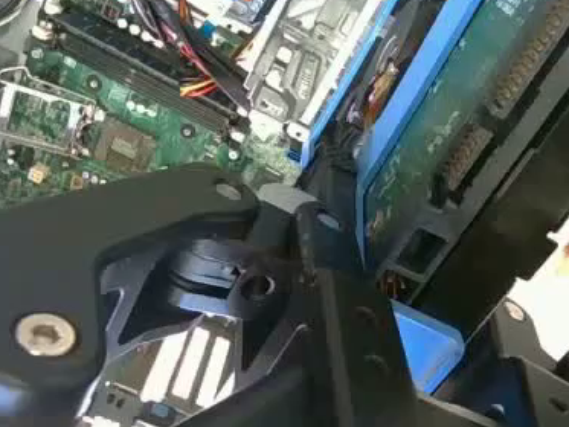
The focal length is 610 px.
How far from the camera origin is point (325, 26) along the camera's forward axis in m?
0.295

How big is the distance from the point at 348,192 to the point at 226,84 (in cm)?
25.6

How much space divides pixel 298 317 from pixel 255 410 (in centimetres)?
2.5

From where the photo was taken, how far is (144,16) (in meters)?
0.383

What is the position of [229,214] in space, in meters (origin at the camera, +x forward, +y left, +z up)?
(0.105, 0.009, 0.000)

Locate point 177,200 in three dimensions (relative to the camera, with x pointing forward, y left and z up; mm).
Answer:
(100, 17, 2)

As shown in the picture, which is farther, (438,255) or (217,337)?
(217,337)

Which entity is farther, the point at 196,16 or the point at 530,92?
the point at 196,16

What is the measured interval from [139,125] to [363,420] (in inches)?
17.32

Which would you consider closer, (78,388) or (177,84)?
(78,388)

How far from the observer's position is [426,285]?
0.114m

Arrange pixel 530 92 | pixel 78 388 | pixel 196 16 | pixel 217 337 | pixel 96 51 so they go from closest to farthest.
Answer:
pixel 78 388 → pixel 530 92 → pixel 196 16 → pixel 96 51 → pixel 217 337

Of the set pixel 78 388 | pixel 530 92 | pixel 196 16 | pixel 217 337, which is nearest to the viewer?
pixel 78 388

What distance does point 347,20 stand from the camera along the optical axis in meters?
0.293

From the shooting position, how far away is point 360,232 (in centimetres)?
12.7

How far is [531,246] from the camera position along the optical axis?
0.106m

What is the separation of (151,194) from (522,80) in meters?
0.063

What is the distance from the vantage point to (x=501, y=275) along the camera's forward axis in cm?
11.0

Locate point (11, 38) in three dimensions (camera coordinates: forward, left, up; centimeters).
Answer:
(47.1, 19.9, 12.8)

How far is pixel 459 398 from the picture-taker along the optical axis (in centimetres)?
10.8

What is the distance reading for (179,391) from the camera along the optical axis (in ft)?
1.701

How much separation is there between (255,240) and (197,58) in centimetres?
29.0

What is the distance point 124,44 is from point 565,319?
407 millimetres
